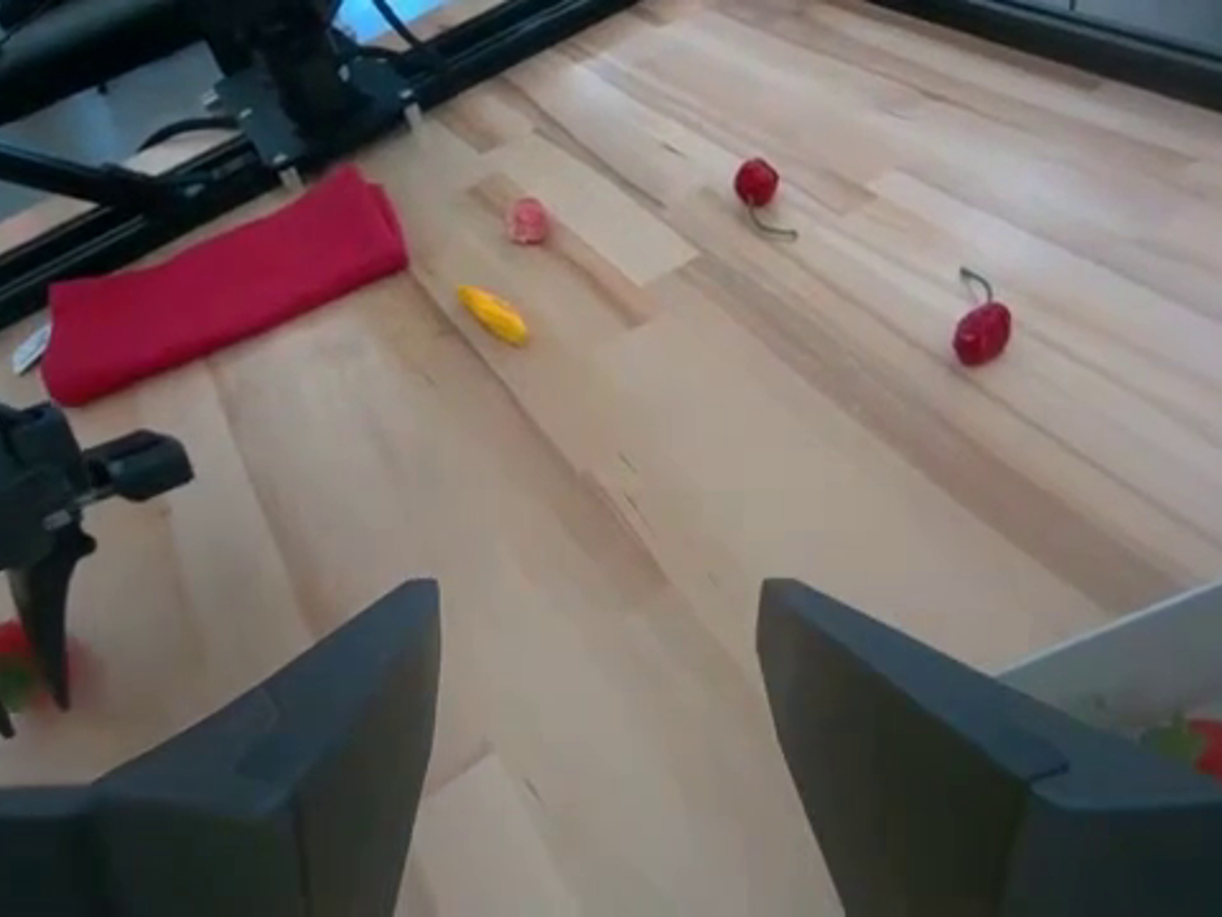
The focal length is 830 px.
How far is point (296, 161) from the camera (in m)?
0.617
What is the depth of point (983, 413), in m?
0.348
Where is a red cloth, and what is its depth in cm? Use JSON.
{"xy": [141, 319], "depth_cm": 53.5}
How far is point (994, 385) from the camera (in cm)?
35.5
